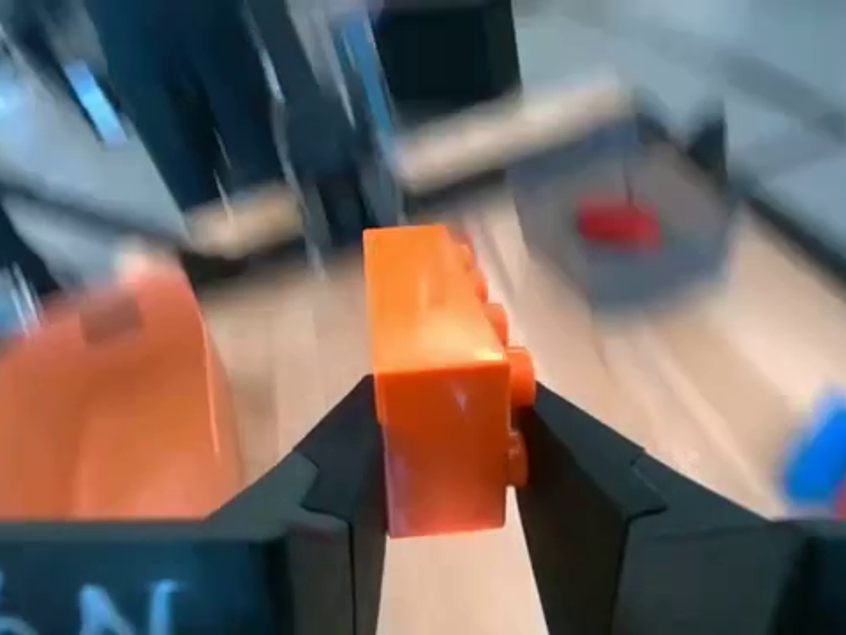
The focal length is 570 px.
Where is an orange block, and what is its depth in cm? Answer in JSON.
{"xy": [453, 380], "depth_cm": 8.4}
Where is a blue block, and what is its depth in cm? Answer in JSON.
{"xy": [834, 443], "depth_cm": 33.3}
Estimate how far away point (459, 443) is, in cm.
8.8
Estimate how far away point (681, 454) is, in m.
0.387
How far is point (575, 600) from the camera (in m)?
0.071
